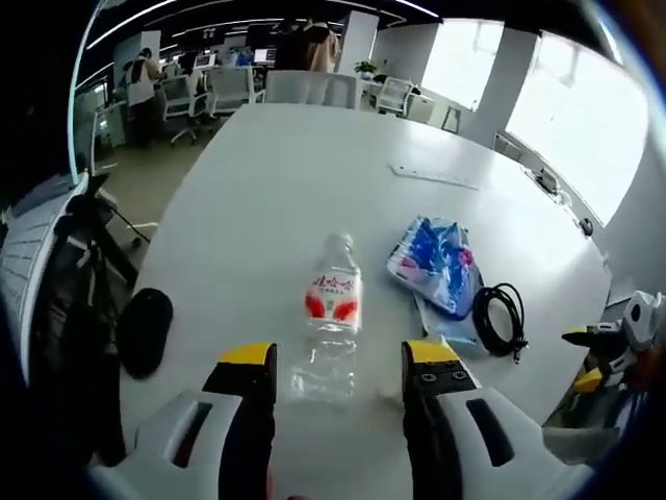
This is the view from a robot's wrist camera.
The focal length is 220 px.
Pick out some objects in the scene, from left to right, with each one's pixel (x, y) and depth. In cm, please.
white office chair: [231, 88], 166.3 cm
white office chair: [282, 86], 77.4 cm
clear plastic bottle: [325, 371], 18.1 cm
green potted plant: [366, 69], 256.8 cm
white office chair: [393, 97], 257.4 cm
blue tissue pack: [434, 258], 24.0 cm
black coiled cable: [495, 345], 20.8 cm

